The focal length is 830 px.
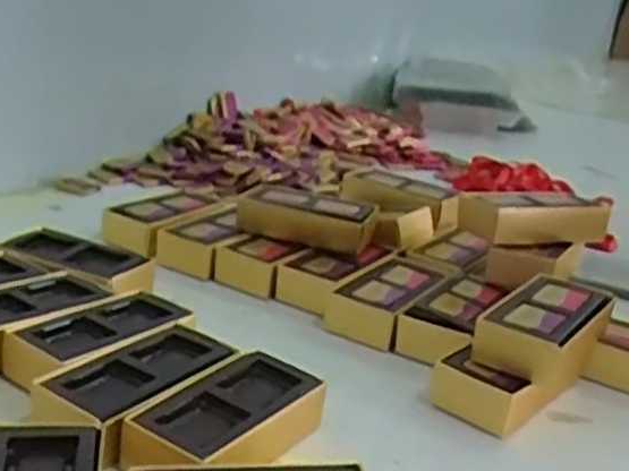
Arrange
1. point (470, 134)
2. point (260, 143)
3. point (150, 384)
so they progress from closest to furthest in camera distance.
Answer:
point (150, 384), point (260, 143), point (470, 134)

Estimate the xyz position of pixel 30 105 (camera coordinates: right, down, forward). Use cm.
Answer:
(-32.0, -14.6, 92.7)

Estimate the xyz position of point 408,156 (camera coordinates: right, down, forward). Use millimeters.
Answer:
(136, -114, 1197)

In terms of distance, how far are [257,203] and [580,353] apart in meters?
0.29

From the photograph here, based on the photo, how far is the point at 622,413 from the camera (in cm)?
55.9

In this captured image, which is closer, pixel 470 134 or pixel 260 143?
pixel 260 143

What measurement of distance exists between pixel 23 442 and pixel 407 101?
46.81 inches

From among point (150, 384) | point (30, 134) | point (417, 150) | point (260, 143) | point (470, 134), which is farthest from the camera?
point (470, 134)

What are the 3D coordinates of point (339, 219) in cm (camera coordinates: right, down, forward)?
(2.1, -1.4, 69.7)

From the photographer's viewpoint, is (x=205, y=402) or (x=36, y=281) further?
(x=36, y=281)

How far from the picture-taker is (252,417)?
1.460ft

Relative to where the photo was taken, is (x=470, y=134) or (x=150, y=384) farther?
(x=470, y=134)

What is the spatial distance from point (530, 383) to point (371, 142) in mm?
711

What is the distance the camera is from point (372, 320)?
0.61 m

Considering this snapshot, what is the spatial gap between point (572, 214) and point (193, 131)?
1.772 feet

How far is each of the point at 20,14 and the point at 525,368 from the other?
0.69 meters

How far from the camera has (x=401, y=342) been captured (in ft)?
1.96

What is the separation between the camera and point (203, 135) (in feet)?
3.43

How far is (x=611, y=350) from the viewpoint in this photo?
0.58 metres

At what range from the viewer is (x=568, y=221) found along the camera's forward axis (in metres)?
0.67

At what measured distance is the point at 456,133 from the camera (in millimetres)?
1489

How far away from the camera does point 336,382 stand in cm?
55.3

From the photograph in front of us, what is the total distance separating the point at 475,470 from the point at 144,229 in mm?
373
